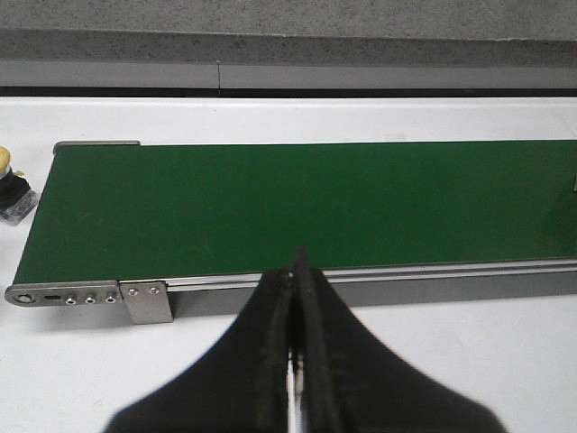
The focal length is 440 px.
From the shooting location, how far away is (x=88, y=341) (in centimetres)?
37.3

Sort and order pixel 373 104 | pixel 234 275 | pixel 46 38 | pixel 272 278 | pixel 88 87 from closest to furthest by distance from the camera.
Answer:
pixel 272 278
pixel 234 275
pixel 46 38
pixel 88 87
pixel 373 104

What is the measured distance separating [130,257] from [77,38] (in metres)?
0.299

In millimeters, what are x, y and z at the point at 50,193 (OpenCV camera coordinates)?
(-207, -3, 387)

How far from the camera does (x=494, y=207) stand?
1.380ft

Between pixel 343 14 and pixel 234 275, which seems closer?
pixel 234 275

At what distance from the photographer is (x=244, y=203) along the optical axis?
0.398 m

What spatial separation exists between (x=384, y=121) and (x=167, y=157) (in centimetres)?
30.8

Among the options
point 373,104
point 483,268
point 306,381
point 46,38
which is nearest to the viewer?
point 306,381

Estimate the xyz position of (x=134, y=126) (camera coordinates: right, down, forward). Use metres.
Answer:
(-0.190, -0.086, 0.545)

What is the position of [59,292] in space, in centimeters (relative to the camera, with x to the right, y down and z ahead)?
(-17.0, 7.1, 32.9)

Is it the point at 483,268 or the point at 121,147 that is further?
the point at 121,147

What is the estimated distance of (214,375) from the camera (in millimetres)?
66

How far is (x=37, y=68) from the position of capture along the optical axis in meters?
0.538

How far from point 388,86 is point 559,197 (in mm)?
275

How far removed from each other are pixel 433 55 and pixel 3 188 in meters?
0.515

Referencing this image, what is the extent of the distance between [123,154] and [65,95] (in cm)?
21.5

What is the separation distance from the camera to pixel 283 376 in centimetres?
7.5

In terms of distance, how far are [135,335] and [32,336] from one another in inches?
3.26

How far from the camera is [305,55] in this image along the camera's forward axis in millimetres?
561

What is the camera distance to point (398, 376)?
6.6 cm

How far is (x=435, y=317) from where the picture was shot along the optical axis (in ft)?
1.369

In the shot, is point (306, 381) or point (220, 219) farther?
point (220, 219)
